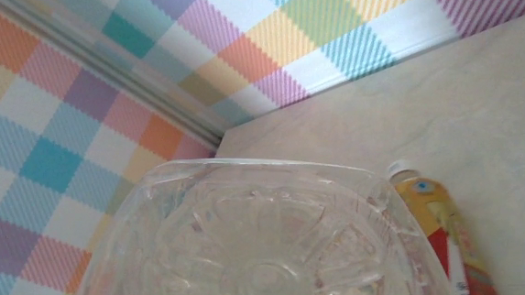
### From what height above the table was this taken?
~33.1 cm

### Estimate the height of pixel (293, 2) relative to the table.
~15.7 cm

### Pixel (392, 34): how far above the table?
~4.2 cm

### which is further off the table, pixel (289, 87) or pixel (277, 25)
Pixel (277, 25)

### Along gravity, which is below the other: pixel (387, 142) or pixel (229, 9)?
Pixel (387, 142)

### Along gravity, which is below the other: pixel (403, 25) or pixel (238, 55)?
Pixel (403, 25)

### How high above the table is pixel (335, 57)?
~4.8 cm

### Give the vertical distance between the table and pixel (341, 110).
~0.0 cm

